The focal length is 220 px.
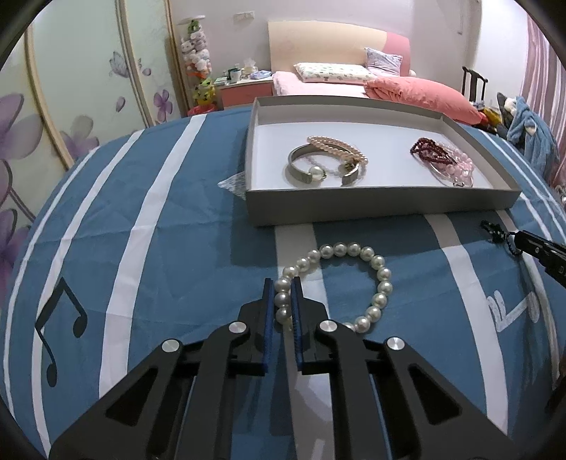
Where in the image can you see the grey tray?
[382, 209]

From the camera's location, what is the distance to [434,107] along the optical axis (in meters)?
0.862

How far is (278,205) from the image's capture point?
14.2 centimetres

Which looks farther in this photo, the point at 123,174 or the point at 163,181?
the point at 123,174

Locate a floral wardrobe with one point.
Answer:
(71, 88)

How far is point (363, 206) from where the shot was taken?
0.481 ft

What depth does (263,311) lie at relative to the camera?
0.087m

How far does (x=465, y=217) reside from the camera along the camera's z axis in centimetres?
15.9

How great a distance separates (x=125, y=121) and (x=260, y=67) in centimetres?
138.5

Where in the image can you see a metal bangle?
[308,170]

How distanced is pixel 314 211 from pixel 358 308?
2.76 inches

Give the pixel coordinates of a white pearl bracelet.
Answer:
(381,277)

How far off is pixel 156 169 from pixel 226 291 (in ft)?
0.608

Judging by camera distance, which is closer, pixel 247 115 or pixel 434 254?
pixel 434 254

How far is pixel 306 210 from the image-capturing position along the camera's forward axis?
14.7 centimetres

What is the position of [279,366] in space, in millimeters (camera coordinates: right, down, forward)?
(-1, 73, 100)

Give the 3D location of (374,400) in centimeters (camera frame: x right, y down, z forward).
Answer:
(2.4, 4.5, 4.0)

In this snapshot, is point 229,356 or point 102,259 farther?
point 102,259

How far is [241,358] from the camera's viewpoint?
6.3 cm

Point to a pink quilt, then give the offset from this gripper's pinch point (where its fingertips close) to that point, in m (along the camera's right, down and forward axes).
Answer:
(417, 96), offset (0.738, -0.764, 0.723)

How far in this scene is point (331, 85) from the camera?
136.2cm

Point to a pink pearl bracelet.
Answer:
(336,145)

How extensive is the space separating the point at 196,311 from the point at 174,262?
0.140 ft
